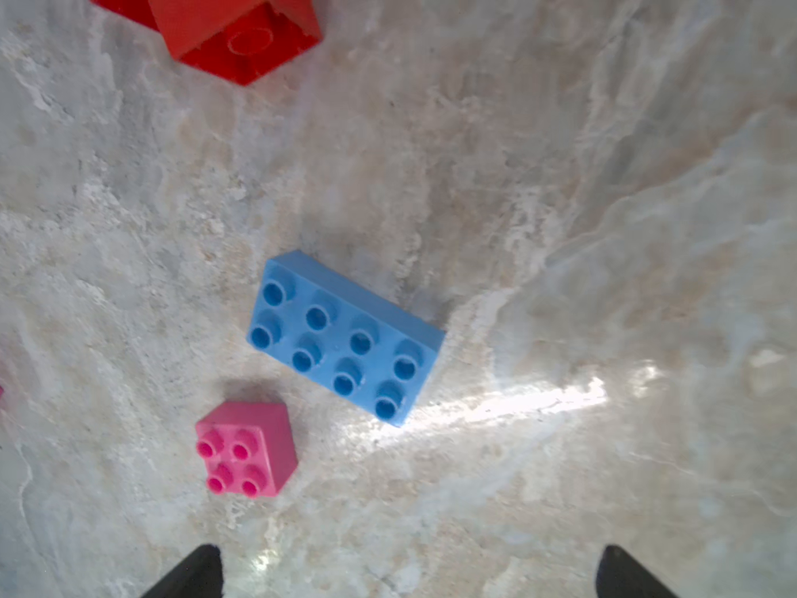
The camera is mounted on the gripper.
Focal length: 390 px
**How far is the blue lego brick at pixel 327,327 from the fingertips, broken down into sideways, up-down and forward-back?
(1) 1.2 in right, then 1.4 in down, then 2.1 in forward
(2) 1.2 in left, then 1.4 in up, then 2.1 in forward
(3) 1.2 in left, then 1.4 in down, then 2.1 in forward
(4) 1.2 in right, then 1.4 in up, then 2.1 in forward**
(2)

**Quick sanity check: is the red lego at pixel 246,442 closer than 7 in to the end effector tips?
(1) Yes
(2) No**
(1)

